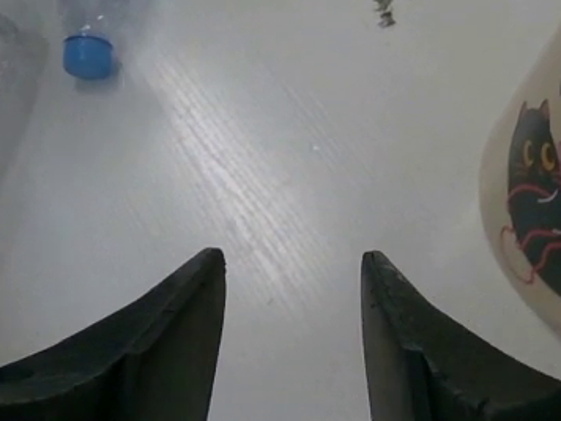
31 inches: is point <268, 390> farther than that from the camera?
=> No.
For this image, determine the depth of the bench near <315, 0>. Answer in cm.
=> 46.0 centimeters.
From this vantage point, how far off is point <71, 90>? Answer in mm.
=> 453 millimeters.
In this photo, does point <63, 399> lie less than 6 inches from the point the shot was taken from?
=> Yes.
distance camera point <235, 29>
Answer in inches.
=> 18.0 inches.
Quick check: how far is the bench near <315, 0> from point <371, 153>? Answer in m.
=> 0.130 meters.
